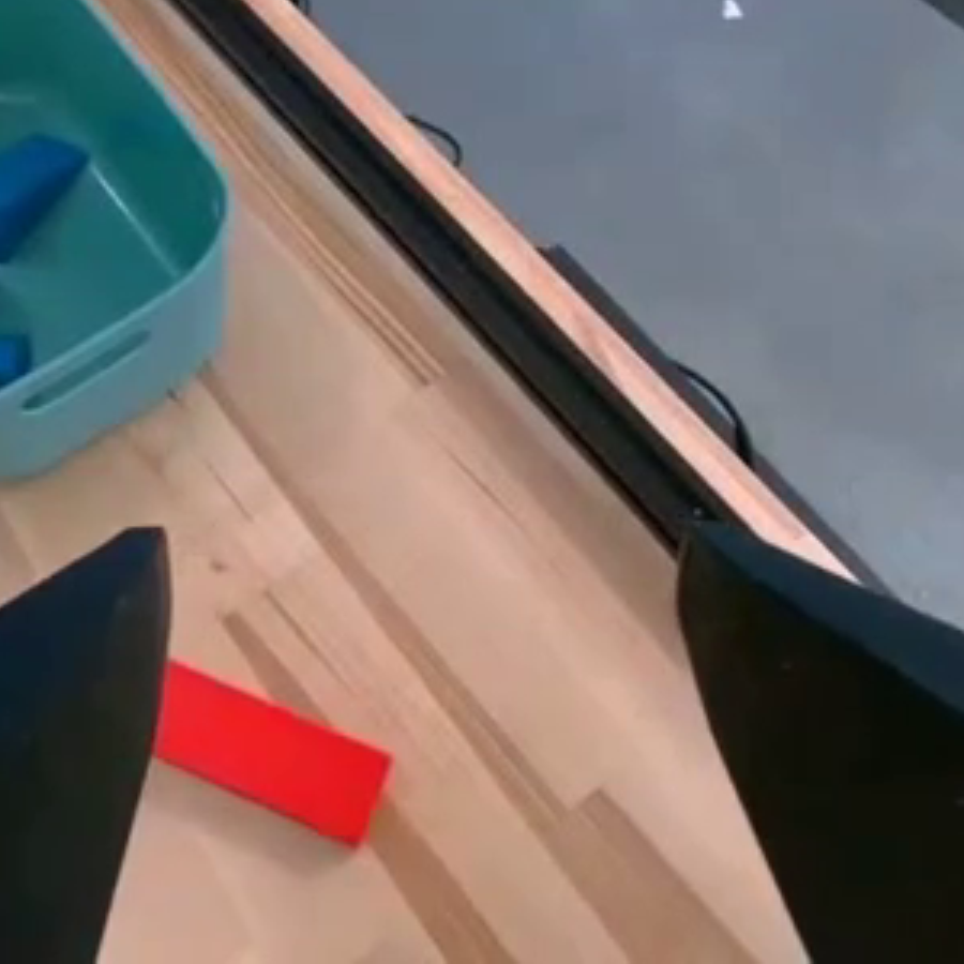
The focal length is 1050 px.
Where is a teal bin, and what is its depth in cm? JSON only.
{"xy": [1, 62], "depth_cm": 45.7}
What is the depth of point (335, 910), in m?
0.319
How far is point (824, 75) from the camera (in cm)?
158.8
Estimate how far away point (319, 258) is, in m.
0.429
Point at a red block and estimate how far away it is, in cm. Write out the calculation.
Position in the image: (236, 740)
Edges: (247, 794), (283, 711)
Size in pixels = sqrt((283 - 247)^2 + (794 - 711)^2) = 90 px
Physical size ≈ 2.7 cm
Distance = focal length * physical size / size in pixels = 1050 * 2.7 / 90 = 31.5 cm
